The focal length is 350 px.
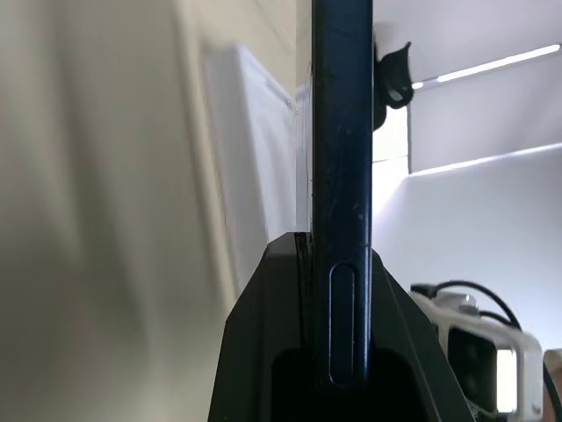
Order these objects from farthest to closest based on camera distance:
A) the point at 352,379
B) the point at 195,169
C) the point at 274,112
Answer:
the point at 274,112
the point at 195,169
the point at 352,379

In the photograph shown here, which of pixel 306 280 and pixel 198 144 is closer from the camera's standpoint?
pixel 306 280

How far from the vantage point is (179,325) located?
137 mm

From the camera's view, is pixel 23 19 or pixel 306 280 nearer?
pixel 306 280

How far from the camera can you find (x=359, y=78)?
58 millimetres

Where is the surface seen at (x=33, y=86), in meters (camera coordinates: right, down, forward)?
(-0.071, -0.036, 0.098)

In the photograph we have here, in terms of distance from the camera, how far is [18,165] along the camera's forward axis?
9.0 centimetres

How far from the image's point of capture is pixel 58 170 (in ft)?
0.33

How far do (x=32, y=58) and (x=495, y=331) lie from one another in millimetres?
236

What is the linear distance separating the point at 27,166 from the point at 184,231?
0.07m

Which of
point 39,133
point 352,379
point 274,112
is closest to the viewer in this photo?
point 352,379

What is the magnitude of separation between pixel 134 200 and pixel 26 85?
0.05m

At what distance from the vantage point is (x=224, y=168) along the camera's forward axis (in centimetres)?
19.8

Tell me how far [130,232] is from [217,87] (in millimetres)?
121

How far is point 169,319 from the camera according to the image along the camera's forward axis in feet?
0.43

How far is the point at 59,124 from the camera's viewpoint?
4.08 inches

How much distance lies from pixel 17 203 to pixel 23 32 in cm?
5.1

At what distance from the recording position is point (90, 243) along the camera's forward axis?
0.11 metres

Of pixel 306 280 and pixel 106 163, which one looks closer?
pixel 306 280

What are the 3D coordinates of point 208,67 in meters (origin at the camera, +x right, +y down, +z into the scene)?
(-0.043, -0.086, 0.204)

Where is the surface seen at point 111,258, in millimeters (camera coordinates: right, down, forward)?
(-55, 15, 112)

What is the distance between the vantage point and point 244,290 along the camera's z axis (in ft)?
0.23

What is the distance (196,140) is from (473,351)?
0.19 meters
